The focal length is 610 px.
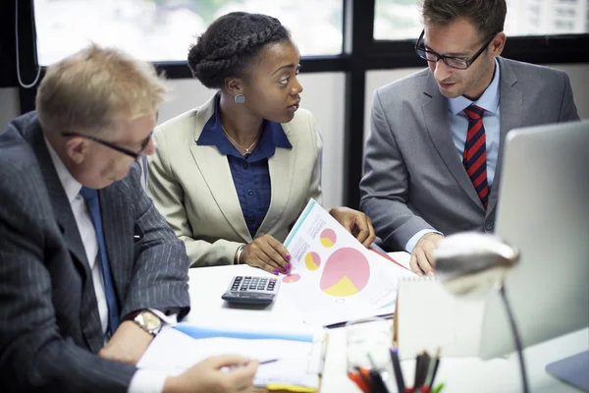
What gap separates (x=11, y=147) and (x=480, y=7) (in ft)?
4.61

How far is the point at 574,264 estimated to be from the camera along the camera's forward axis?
1.02 metres

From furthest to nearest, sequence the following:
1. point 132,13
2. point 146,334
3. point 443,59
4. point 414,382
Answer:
1. point 132,13
2. point 443,59
3. point 146,334
4. point 414,382

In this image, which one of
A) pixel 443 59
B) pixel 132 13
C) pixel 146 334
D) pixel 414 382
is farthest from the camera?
pixel 132 13

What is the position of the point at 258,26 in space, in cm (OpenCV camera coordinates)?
(-11, -54, 194)

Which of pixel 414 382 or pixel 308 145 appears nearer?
pixel 414 382

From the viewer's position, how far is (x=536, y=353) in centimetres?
118

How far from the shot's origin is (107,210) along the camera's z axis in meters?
1.40

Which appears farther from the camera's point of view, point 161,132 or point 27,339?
point 161,132

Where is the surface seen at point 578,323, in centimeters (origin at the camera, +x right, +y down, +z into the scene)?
(50, 22, 108)

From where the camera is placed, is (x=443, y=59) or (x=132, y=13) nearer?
(x=443, y=59)

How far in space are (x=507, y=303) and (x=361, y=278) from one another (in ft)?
2.18

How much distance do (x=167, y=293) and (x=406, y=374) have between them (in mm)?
554

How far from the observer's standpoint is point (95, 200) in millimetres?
1373

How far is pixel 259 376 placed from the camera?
1.09 metres

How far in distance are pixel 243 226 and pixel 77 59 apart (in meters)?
0.89

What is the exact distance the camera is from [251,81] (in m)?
1.97

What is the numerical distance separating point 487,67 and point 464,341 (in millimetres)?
1113

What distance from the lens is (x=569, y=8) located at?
355cm

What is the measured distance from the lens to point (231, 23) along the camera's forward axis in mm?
1952

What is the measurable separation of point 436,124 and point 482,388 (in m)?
1.11

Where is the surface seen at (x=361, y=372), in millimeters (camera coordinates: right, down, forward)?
(109, 286, 994)

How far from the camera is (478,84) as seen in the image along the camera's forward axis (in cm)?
203
